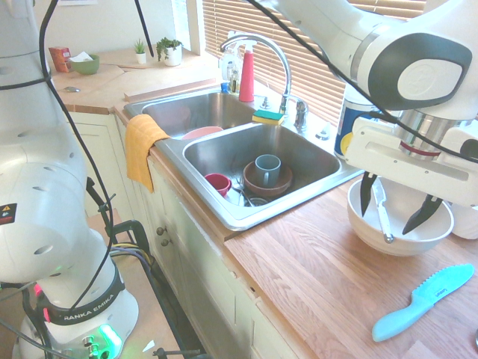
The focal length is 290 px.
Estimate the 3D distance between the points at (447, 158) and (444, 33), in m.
0.166
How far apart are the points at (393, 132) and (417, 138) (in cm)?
4.5
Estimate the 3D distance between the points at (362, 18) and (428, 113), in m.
0.150
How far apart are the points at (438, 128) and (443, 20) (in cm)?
12.6
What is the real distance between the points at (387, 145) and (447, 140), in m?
0.083
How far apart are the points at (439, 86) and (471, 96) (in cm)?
6.4
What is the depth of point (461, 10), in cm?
31.0
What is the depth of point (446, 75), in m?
0.314
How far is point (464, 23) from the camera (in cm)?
30.9
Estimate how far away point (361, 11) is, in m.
0.393
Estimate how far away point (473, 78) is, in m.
0.335
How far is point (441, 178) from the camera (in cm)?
42.2
